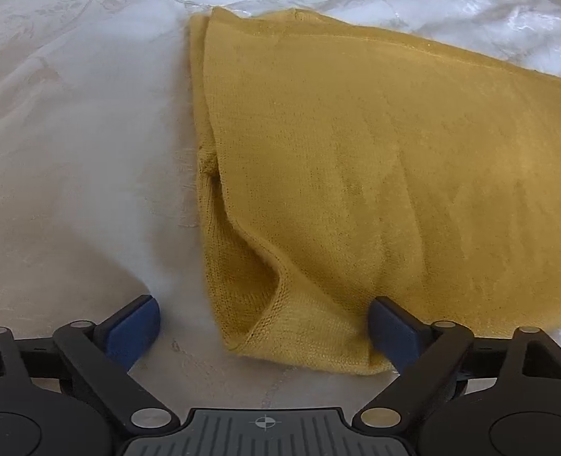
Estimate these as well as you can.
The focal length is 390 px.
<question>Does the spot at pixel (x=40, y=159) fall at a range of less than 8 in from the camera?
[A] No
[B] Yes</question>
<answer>[B]</answer>
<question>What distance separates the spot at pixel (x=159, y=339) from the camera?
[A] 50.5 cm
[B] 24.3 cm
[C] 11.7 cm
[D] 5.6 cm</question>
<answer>[C]</answer>
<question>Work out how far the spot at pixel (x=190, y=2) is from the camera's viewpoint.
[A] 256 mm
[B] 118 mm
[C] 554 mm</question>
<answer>[A]</answer>
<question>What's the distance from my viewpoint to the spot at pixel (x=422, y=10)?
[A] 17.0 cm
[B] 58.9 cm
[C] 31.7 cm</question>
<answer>[C]</answer>
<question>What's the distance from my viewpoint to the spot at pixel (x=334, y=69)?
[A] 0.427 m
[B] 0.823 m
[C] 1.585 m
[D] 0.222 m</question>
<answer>[D]</answer>
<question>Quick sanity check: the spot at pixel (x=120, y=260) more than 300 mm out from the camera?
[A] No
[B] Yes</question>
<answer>[A]</answer>
